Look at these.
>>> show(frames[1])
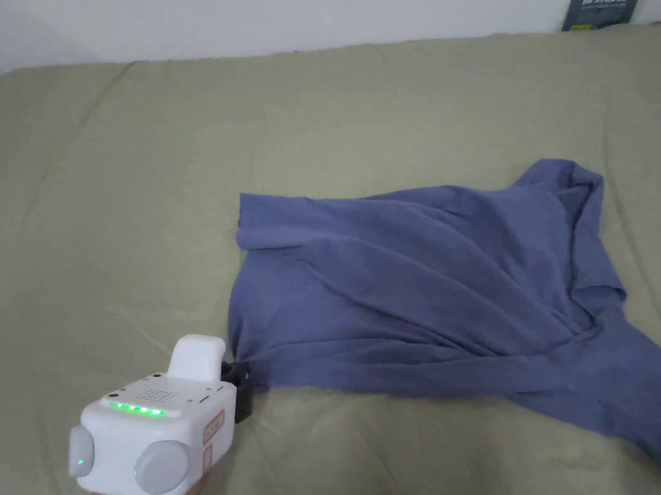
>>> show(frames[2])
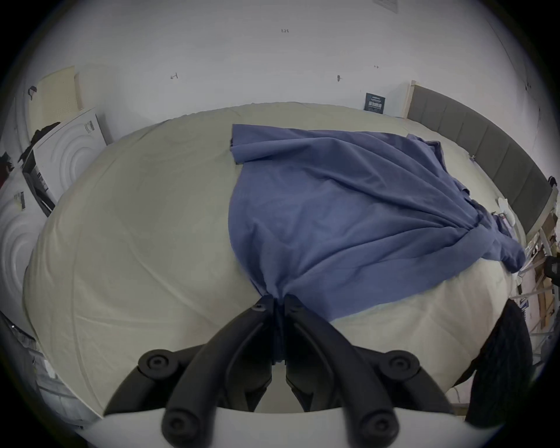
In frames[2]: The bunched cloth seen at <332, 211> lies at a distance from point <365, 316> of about 4 inches.
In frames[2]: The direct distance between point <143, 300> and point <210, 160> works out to 10 inches.
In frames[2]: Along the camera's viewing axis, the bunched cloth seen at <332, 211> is 7 inches out.
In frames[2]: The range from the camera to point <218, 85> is 27 inches.
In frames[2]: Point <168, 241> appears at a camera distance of 6 inches.
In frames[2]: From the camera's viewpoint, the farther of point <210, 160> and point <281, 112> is point <281, 112>.
